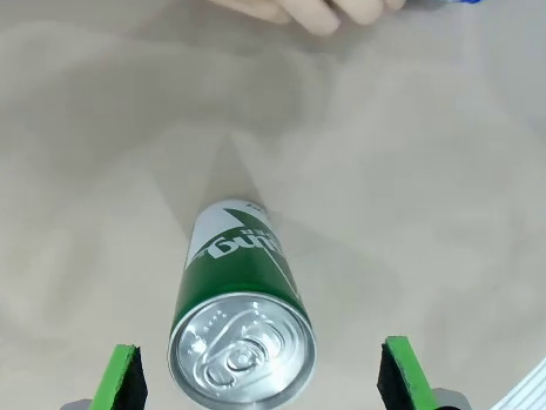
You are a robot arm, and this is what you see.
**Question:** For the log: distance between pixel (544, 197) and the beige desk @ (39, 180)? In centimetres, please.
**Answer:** 36.4

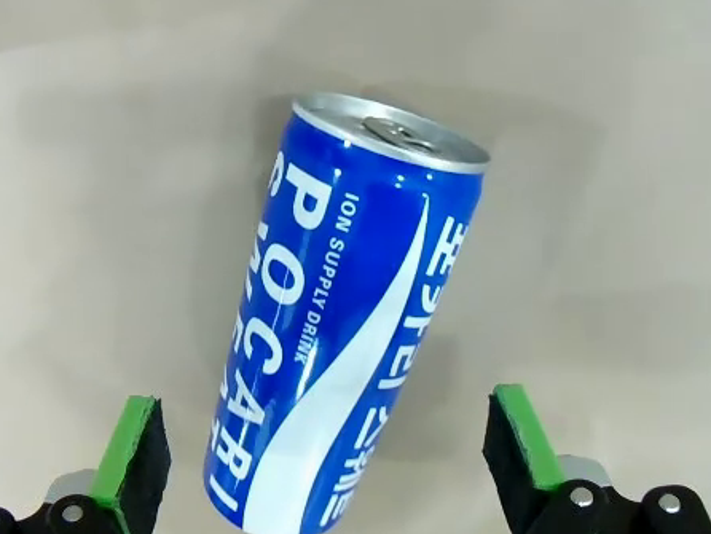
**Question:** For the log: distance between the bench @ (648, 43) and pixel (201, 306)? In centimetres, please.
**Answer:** 16.9

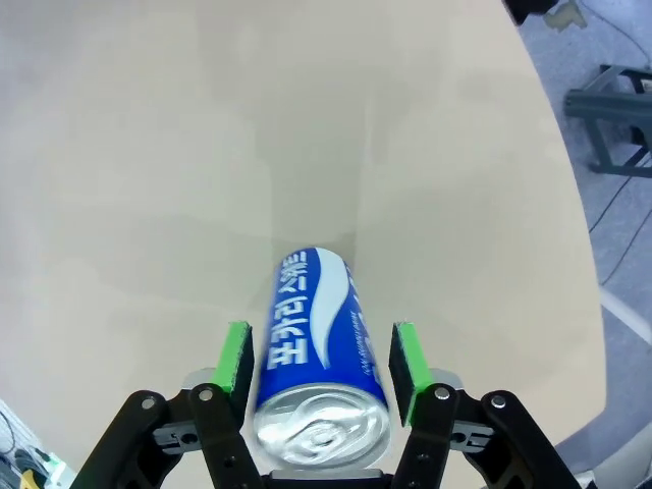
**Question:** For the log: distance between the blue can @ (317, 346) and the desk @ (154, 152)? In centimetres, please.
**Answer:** 16.0

